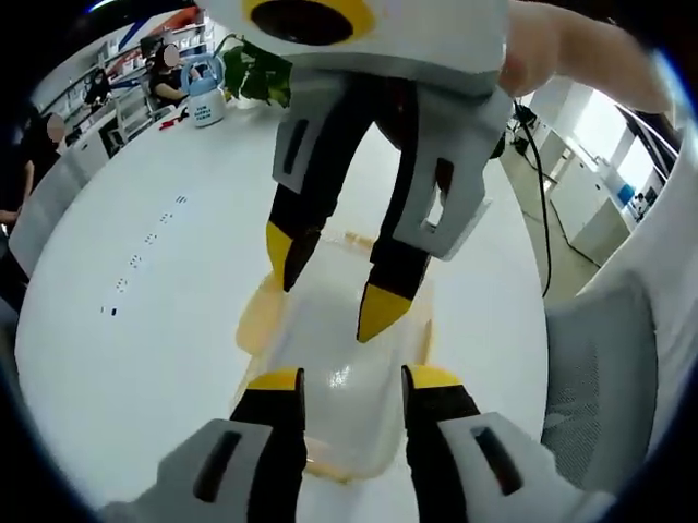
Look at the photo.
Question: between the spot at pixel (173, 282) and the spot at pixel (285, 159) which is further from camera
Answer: My answer is the spot at pixel (173, 282).

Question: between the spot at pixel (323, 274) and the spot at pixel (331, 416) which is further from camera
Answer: My answer is the spot at pixel (323, 274).

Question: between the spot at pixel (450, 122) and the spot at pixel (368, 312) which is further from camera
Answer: My answer is the spot at pixel (368, 312).

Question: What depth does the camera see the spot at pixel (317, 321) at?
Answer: 222 mm or so.

